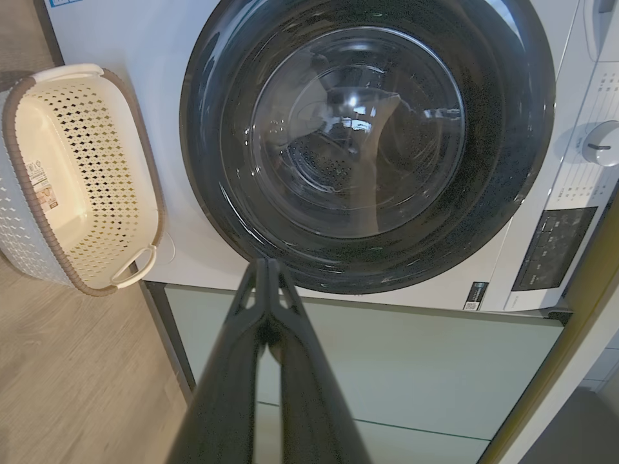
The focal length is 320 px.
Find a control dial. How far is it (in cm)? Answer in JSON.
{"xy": [607, 142], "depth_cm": 39.5}
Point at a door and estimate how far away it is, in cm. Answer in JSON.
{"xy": [365, 141], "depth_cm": 46.1}
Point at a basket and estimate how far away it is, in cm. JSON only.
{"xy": [49, 173], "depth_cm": 51.0}
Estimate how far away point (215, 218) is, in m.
0.515
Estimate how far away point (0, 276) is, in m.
0.439
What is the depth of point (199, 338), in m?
0.734
